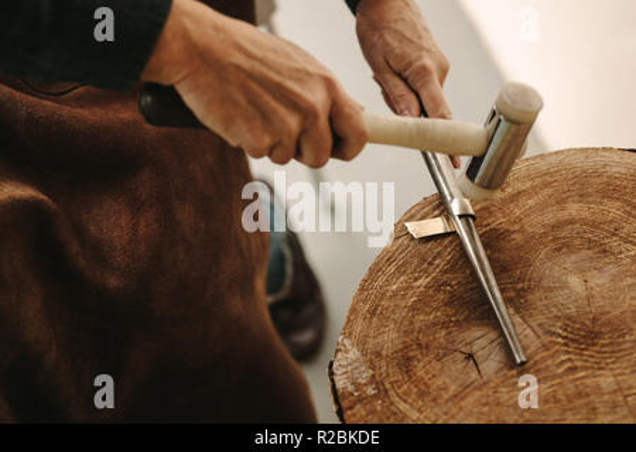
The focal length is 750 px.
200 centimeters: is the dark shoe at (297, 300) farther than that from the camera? No
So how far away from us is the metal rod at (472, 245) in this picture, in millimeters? 580 millimeters
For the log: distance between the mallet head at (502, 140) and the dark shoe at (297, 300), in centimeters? 53.9 centimeters
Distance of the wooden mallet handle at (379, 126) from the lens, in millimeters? 537 millimeters
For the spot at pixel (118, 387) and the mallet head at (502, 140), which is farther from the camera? The spot at pixel (118, 387)
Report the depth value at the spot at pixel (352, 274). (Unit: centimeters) 106.0 centimeters
